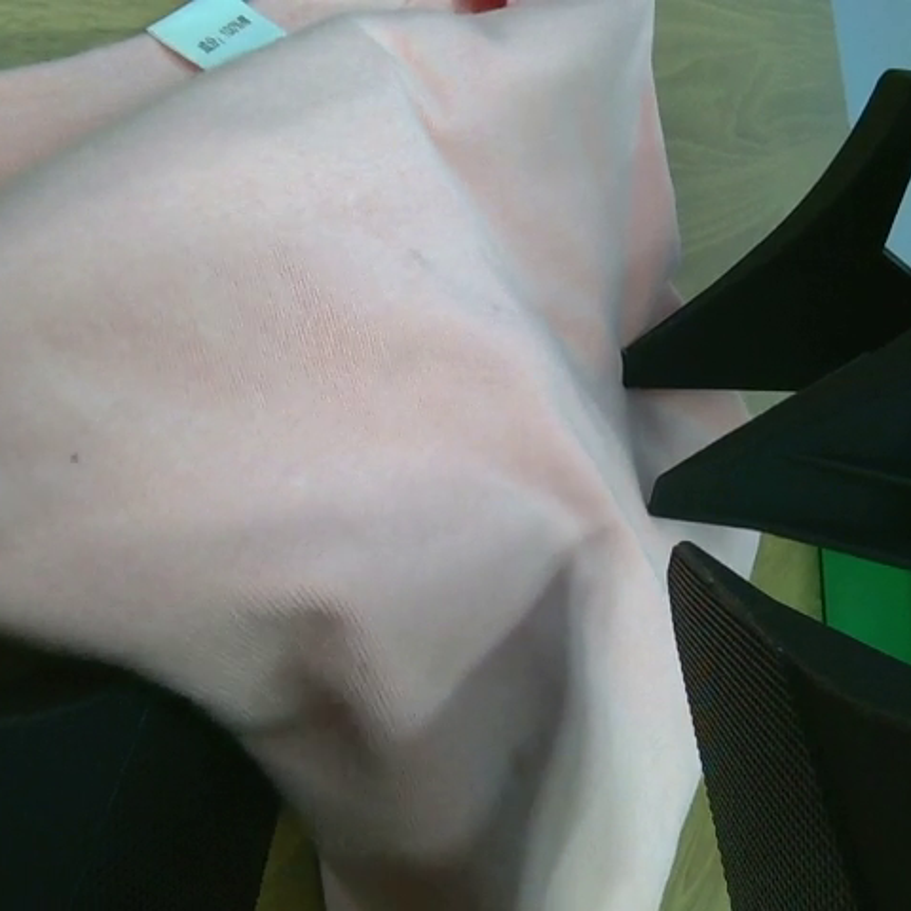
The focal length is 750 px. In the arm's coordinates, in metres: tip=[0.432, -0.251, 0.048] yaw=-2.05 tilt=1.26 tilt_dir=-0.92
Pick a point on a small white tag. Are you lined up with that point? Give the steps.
Small white tag: pixel (211, 33)
Going straight down, the gripper lands at: (491, 558)
Offset right in the picture ~ -0.056 m
Offset up in the picture ~ 0.094 m
Picture right, in the arm's axes = (cos(yaw), sin(yaw)) = (cos(-2.05), sin(-2.05)) = (-0.461, -0.887)
Picture up, in the arm's axes = (-sin(yaw), cos(yaw)) = (0.887, -0.461)
Move = offset right * picture right + offset up * picture up = -0.056 * (-0.461, -0.887) + 0.094 * (0.887, -0.461) = (0.109, 0.006) m
New position = tip + move = (0.432, -0.251) + (0.109, 0.006) = (0.541, -0.245) m
Distance to move = sqrt(0.109**2 + 0.006**2) = 0.109 m
Lined up (within 0.02 m)? 0.109 >= 0.02, so no
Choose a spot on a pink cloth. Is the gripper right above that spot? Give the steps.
Pink cloth: pixel (279, 437)
Going straight down, the gripper lands at: (491, 558)
Offset right in the picture ~ -0.054 m
Offset up in the picture ~ 0.016 m
Picture right, in the arm's axes = (cos(yaw), sin(yaw)) = (cos(-2.05), sin(-2.05)) = (-0.461, -0.887)
Picture up, in the arm's axes = (-sin(yaw), cos(yaw)) = (0.887, -0.461)
Move = offset right * picture right + offset up * picture up = -0.054 * (-0.461, -0.887) + 0.016 * (0.887, -0.461) = (0.039, 0.041) m
New position = tip + move = (0.432, -0.251) + (0.039, 0.041) = (0.471, -0.210) m
Distance to move = sqrt(0.039**2 + 0.041**2) = 0.057 m
Lined up (within 0.02 m)? 0.057 >= 0.02, so no
